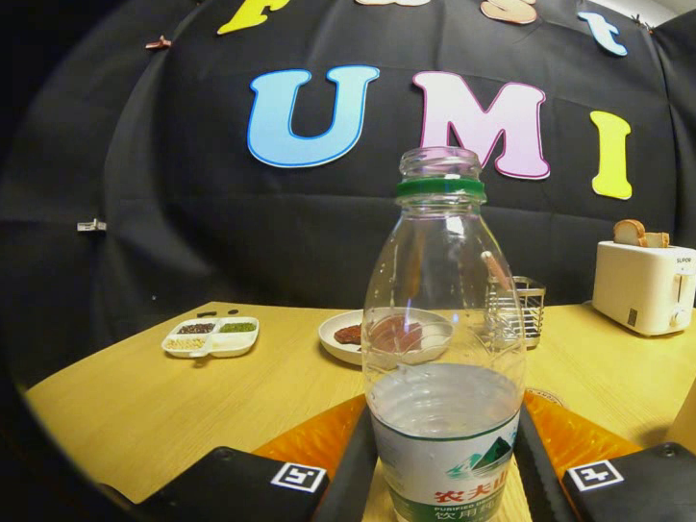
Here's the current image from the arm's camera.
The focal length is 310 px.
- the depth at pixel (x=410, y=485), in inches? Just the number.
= 3.8
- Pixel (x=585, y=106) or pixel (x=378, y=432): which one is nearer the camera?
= pixel (x=378, y=432)
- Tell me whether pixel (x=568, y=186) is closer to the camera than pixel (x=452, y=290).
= Nope
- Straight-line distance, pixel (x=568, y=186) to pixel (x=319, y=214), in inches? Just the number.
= 23.0
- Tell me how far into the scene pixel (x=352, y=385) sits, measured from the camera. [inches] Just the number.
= 13.0
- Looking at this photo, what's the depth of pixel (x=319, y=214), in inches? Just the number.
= 25.5
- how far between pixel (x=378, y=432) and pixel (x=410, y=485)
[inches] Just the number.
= 1.3
